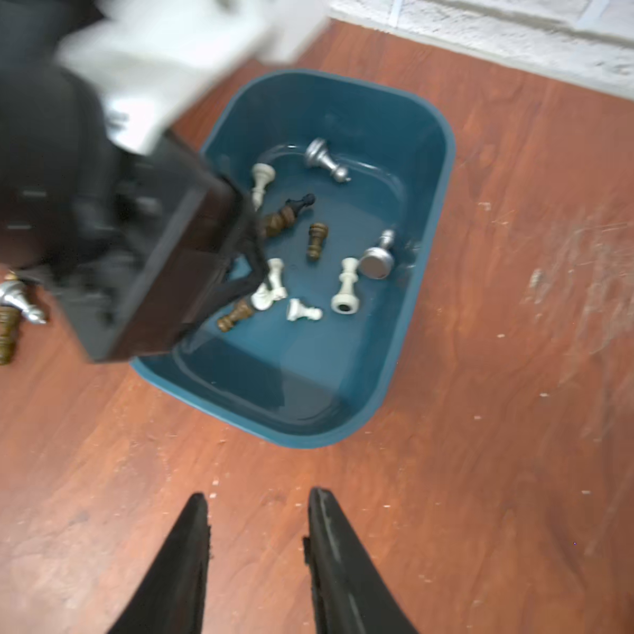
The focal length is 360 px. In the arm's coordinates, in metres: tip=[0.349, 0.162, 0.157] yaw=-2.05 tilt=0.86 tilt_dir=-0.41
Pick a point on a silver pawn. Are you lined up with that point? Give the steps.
Silver pawn: pixel (317, 157)
Where the gripper would land if lowered vertically: (285, 489)
Error right in the picture ≈ 0.030 m
Error up in the picture ≈ 0.240 m
Picture right, in the arm's axes = (cos(yaw), sin(yaw)) = (cos(-2.05), sin(-2.05)) = (-0.461, -0.887)
Picture up, in the arm's axes = (-sin(yaw), cos(yaw)) = (0.887, -0.461)
Move = error right × picture right + error up × picture up = 0.030 × (-0.461, -0.887) + 0.240 × (0.887, -0.461) = (0.199, -0.137) m
Target = tip + move = (0.349, 0.162) + (0.199, -0.137) = (0.548, 0.025) m
Distance to move = √(0.199² + (-0.137)²) = 0.242 m
Lined up (within 0.02 m)? 0.242 ≥ 0.02, so no
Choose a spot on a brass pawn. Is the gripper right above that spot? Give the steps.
Brass pawn: pixel (243, 313)
Where the gripper would land if lowered vertically: (285, 489)
Error right in the picture ≈ -0.030 m
Error up in the picture ≈ 0.113 m
Picture right, in the arm's axes = (cos(yaw), sin(yaw)) = (cos(-2.05), sin(-2.05)) = (-0.461, -0.887)
Picture up, in the arm's axes = (-sin(yaw), cos(yaw)) = (0.887, -0.461)
Move = error right × picture right + error up × picture up = -0.030 × (-0.461, -0.887) + 0.113 × (0.887, -0.461) = (0.114, -0.025) m
Target = tip + move = (0.349, 0.162) + (0.114, -0.025) = (0.463, 0.137) m
Distance to move = √(0.114² + (-0.025)²) = 0.117 m
Lined up (within 0.02 m)? 0.117 ≥ 0.02, so no
